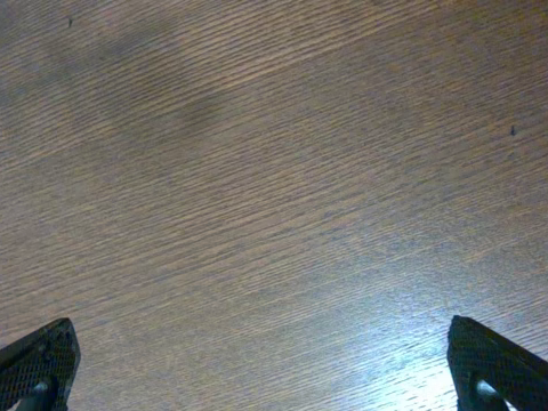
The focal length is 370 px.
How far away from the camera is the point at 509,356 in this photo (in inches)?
2.90

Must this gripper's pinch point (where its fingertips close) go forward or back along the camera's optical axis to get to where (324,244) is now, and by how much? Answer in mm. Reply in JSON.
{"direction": "forward", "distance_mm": 120}

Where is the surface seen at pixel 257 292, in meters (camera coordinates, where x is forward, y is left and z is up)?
(0.214, 0.010, -0.050)

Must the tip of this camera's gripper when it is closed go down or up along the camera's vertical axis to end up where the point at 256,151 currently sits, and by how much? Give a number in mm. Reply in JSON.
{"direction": "up", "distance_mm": 65}

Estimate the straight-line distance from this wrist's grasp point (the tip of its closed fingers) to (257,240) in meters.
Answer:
0.119

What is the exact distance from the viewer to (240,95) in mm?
210

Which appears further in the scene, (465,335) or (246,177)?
(246,177)

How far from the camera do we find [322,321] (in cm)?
21.6

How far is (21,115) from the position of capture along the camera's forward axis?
20.5cm

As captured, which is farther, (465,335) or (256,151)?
(256,151)

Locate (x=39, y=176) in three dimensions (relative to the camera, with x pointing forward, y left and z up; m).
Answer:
(0.206, 0.136, 0.017)

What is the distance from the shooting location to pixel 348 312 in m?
0.216

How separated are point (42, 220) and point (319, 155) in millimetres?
164

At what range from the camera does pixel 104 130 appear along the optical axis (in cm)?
20.8

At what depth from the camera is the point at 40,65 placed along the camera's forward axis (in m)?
0.205

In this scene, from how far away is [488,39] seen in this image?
0.708 ft

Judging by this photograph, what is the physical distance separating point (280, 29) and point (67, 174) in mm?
148

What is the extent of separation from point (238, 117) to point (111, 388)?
175mm

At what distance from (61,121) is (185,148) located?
0.074 meters

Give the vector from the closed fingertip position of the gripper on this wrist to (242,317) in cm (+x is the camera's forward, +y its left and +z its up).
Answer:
(11.9, 1.3, -3.0)

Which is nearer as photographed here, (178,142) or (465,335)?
(465,335)

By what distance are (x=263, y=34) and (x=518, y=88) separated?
14.9cm

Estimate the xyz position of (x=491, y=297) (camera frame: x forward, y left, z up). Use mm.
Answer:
(220, -125, -53)

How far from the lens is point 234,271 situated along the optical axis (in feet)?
0.698

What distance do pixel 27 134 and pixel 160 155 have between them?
0.078 meters
